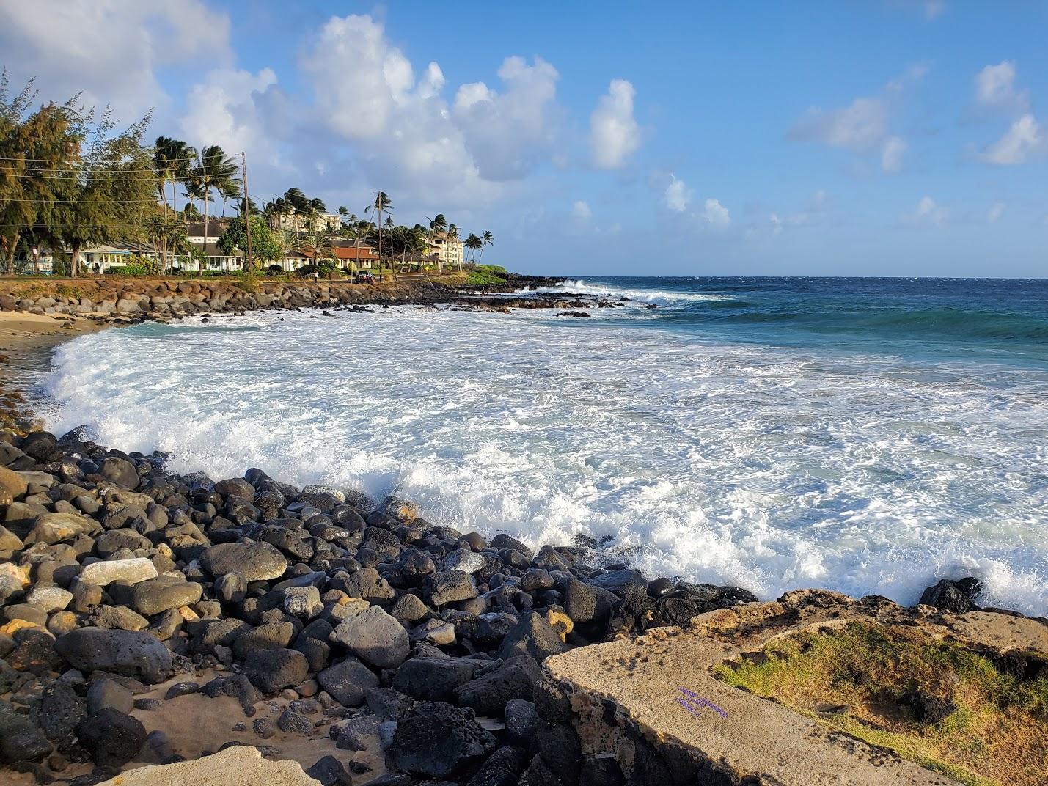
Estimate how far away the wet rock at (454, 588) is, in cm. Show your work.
Edge pixels: (423, 596), (475, 582)
True span ≈ 38.6 cm
Apparent span = sqrt((475 - 423)^2 + (596 - 582)^2) = 54 px
Focal length ≈ 760 px
Depth = focal length * true span / apparent span = 760 * 38.6 / 54 = 543.3 cm
